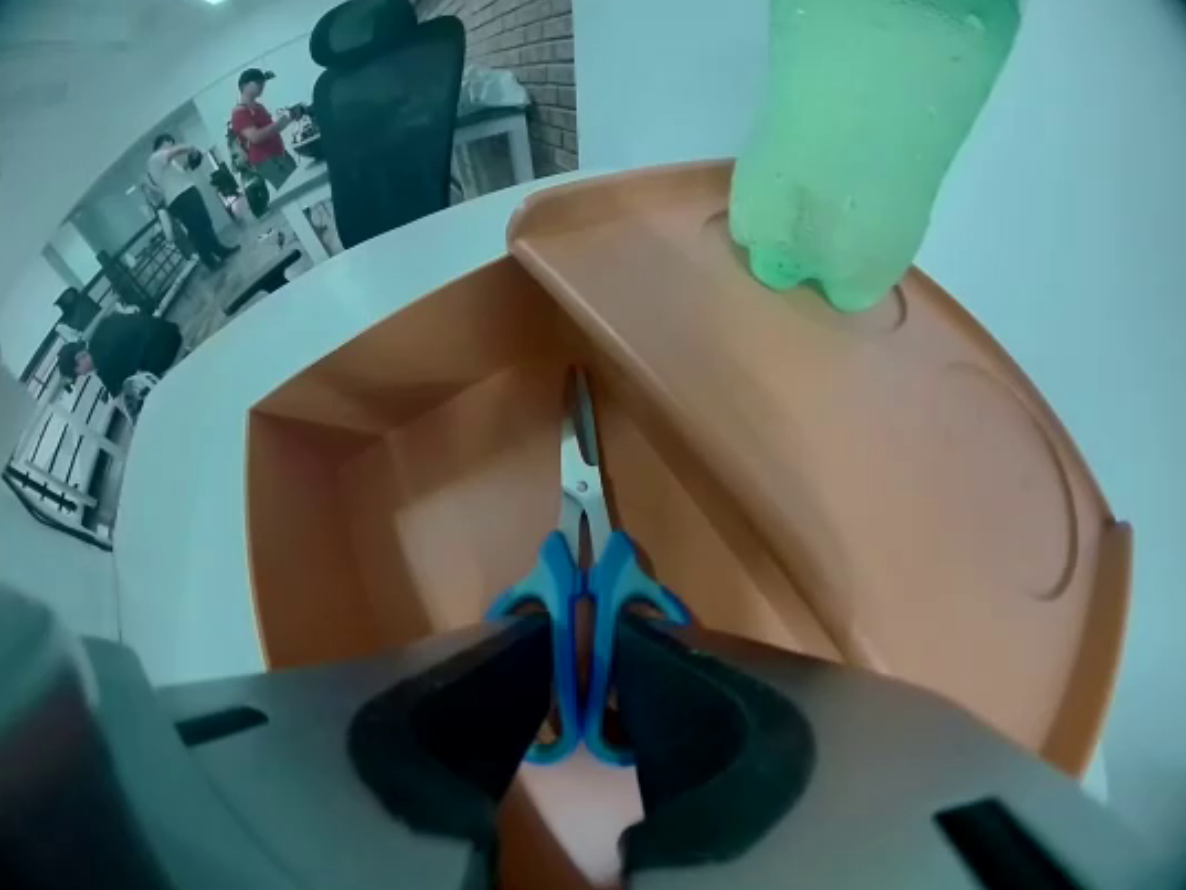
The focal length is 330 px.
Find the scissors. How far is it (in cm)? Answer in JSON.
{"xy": [557, 581], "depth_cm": 11.0}
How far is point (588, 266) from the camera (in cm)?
10.0
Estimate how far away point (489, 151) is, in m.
0.942
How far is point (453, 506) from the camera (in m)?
0.131
